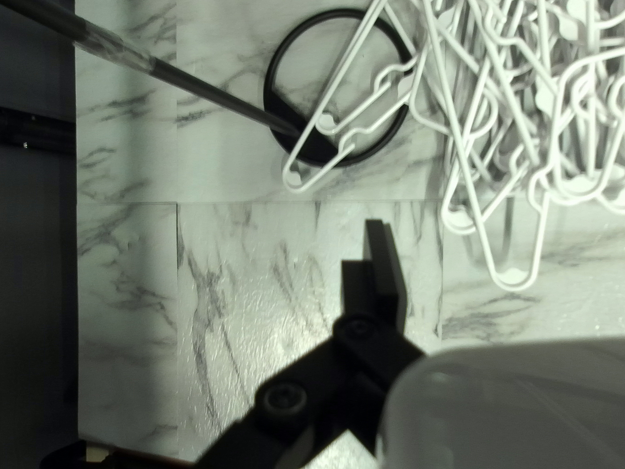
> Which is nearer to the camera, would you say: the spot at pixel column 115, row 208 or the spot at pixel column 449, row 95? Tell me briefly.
The spot at pixel column 449, row 95, I think.
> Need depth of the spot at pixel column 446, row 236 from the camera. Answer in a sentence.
The depth is 45.4 centimeters.
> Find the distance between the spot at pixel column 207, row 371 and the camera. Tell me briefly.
About 55.6 centimeters from the camera.
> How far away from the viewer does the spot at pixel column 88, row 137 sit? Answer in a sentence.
The spot at pixel column 88, row 137 sits about 61.6 centimeters away.
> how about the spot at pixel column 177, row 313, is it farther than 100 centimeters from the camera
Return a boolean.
false
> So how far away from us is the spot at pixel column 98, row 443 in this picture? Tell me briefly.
61.6 centimeters or so.
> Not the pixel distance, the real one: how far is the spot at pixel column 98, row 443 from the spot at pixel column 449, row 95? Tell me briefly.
approx 59.1 centimeters
